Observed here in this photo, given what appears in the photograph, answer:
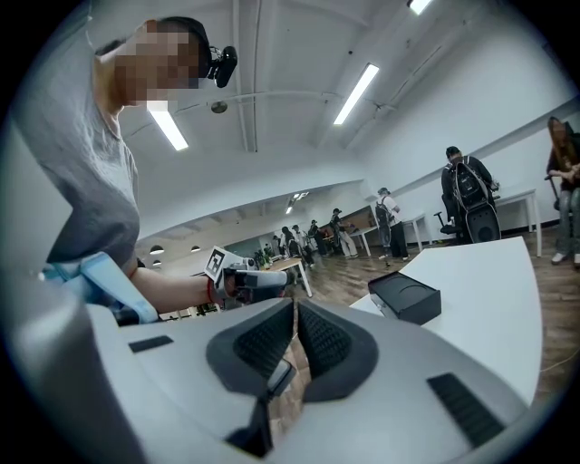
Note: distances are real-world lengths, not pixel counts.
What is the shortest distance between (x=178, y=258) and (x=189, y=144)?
12.023 feet

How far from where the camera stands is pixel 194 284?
0.252 metres

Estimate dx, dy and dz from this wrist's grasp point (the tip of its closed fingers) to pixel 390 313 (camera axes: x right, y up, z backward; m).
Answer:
(0.267, -0.170, -0.180)

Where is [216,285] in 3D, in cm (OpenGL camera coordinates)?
(-14.9, -10.9, -23.8)

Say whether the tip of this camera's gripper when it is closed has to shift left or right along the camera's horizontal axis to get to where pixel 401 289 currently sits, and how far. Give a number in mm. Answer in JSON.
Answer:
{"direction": "right", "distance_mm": 350}

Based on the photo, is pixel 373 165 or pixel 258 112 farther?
pixel 373 165

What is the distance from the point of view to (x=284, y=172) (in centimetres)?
260.8

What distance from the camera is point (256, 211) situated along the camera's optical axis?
4.139 m

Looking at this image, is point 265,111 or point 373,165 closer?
point 265,111

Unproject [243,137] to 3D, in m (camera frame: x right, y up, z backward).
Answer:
(-0.860, 1.618, -2.081)

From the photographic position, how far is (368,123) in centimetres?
214.2

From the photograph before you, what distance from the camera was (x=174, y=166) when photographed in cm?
207.0

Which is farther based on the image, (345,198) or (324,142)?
(345,198)

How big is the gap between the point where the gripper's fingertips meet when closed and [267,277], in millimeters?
126

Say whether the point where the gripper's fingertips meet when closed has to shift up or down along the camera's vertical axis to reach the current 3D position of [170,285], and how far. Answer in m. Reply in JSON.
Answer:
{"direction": "down", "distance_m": 0.075}

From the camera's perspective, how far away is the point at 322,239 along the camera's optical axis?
13.722ft

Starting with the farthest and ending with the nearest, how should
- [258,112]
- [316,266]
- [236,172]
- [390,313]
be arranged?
[316,266] > [236,172] > [258,112] > [390,313]

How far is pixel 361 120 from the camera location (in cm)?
219.1

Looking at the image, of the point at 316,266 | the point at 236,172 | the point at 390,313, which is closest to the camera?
the point at 390,313

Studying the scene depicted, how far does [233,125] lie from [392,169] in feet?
10.372

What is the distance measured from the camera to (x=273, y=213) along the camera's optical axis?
426.6 centimetres

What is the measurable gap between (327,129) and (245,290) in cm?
298.3

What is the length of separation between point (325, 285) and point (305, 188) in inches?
74.46

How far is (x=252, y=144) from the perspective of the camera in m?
2.337

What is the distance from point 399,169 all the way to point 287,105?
241.2 centimetres

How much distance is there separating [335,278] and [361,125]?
3190 mm

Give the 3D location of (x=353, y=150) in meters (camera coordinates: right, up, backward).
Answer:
(1.580, 2.012, -3.079)
